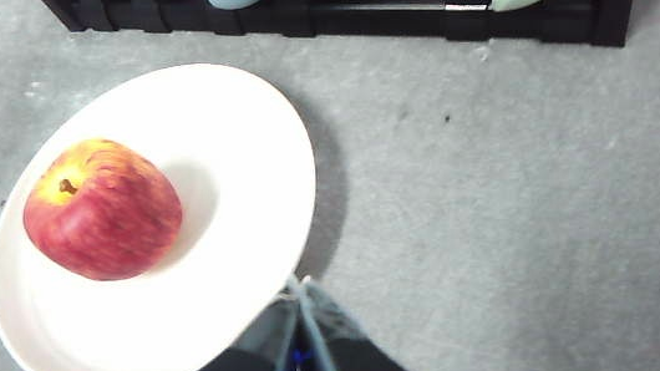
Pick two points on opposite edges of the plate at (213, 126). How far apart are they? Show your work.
True size ≈ 19.9 cm
Edge pixels: (22, 367), (278, 92)
Apparent size = √((278 − 22)² + (367 − 92)²) = 376 px
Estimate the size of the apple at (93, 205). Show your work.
True size ≈ 7.2 cm
Edge pixels: (50, 168), (158, 260)
Apparent size = √((158 − 50)² + (260 − 168)²) = 142 px
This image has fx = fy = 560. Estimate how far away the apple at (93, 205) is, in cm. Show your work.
Distance from the camera = focal length × true size / apparent size = 560 × 7.2 / 142 = 28.4 cm
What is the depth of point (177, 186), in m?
0.340
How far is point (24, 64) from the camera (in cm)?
46.0
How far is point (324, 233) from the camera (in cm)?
29.9
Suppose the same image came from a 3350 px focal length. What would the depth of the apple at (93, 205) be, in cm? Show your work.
Distance from the camera = focal length × true size / apparent size = 3350 × 7.2 / 142 = 169.9 cm
